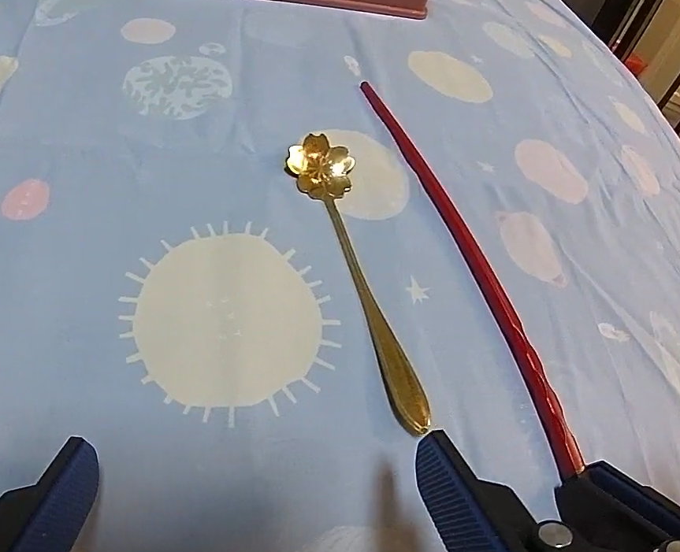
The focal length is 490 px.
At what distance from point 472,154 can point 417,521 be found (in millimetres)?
172

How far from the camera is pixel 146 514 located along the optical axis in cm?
11.2

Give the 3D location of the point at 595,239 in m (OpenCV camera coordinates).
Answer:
(0.136, -0.020, 0.230)

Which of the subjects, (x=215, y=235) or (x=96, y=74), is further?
(x=96, y=74)

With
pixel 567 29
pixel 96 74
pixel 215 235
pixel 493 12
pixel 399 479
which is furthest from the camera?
pixel 567 29

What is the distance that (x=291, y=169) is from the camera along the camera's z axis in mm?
186

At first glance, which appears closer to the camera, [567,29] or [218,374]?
[218,374]

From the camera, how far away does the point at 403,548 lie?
127mm

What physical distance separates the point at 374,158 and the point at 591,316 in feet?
0.40

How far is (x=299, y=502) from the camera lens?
0.13 metres

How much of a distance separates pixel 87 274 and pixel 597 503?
0.19m

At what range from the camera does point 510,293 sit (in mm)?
192

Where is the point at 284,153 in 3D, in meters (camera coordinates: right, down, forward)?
(-0.022, -0.051, 0.196)

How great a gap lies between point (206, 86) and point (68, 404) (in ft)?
0.51

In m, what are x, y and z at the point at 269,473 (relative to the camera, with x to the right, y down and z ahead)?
(-0.019, 0.056, 0.129)

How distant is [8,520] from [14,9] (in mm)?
291

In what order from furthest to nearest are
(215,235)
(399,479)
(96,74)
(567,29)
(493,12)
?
(567,29) → (493,12) → (96,74) → (215,235) → (399,479)

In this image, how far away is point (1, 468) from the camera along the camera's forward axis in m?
0.10

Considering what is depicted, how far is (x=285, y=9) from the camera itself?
27.1cm

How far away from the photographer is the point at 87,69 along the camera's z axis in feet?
0.64

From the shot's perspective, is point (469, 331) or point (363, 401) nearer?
point (363, 401)

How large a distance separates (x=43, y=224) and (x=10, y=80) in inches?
3.89

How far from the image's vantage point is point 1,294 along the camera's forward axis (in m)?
0.13
